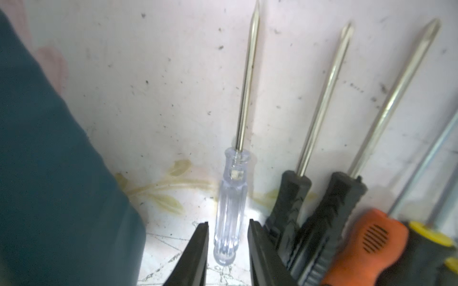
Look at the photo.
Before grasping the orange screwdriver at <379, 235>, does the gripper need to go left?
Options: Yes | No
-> No
